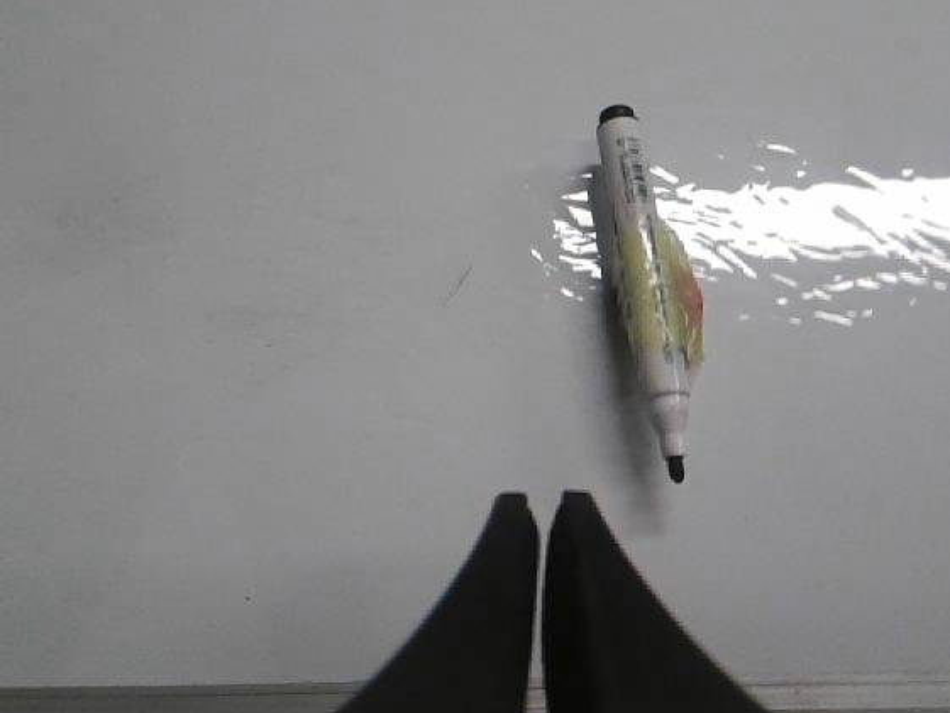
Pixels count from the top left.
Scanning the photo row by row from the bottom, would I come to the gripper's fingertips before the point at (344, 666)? No.
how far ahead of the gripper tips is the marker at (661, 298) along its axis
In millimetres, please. Estimated 148 millimetres.
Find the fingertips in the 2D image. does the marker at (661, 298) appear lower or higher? In the 2D image, the marker at (661, 298) appears higher than the fingertips.
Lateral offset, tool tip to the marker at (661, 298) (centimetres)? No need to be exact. I'd say 4 centimetres right.
